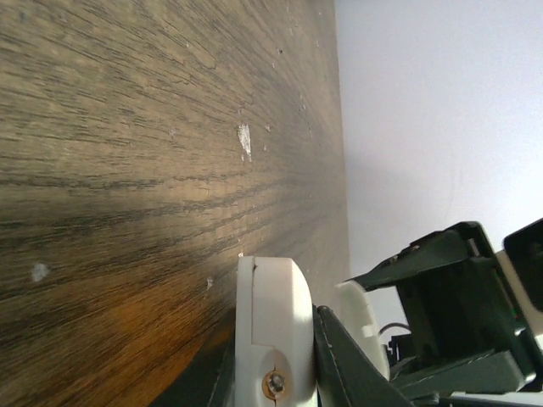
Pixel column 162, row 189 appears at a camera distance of 0.101 metres.
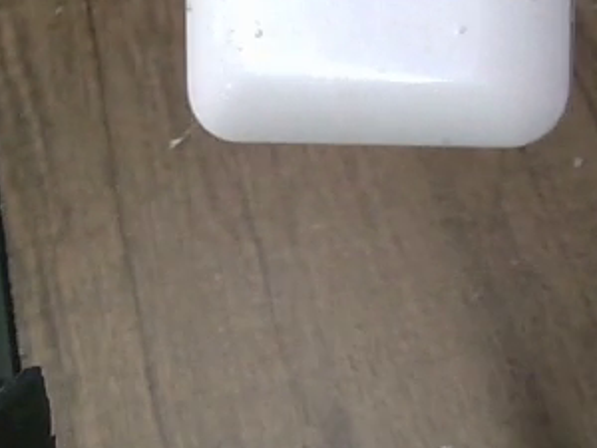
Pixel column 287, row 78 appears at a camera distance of 0.102 metres.
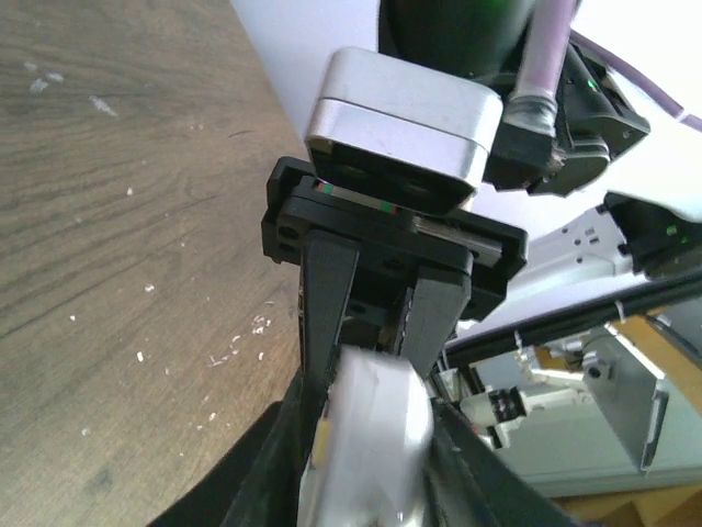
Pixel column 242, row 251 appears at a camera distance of 0.441 metres.
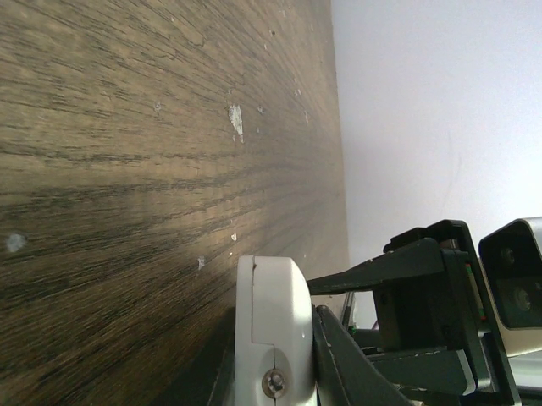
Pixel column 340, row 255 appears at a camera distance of 0.588 metres.
